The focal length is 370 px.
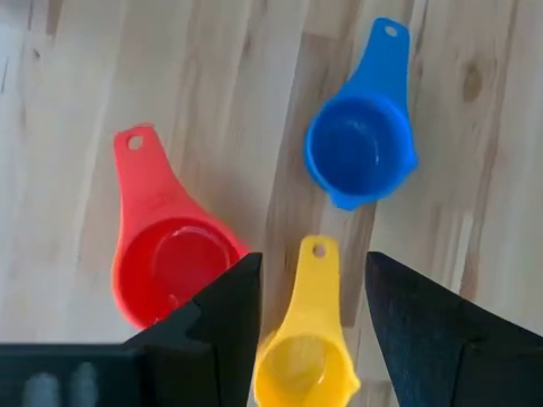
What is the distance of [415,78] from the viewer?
30.3 cm

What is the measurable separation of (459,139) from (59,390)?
13.15 inches

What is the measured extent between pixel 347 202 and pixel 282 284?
0.086m

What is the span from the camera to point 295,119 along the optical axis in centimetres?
29.3

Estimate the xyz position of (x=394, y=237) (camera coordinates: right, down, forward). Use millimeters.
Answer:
(102, 29, 301)

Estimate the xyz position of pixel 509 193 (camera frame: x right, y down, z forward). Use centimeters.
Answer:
(20.9, -0.8, 31.1)

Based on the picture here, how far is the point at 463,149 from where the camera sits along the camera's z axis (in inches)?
12.08

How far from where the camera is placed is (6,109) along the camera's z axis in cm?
27.2

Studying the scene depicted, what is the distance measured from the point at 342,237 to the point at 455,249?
10.1cm

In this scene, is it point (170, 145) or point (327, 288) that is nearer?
point (327, 288)

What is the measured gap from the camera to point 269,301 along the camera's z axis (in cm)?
29.2

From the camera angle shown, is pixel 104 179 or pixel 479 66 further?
pixel 479 66

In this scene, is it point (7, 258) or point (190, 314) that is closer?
point (190, 314)

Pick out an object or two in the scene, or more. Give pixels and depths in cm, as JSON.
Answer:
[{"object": "orange-red cup", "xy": [164, 254], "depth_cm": 27.0}, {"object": "yellow cup", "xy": [306, 345], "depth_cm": 29.0}]

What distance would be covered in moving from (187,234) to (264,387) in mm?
122

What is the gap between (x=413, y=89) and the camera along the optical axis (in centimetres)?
30.2

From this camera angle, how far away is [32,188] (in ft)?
0.898

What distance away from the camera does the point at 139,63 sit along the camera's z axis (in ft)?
0.922
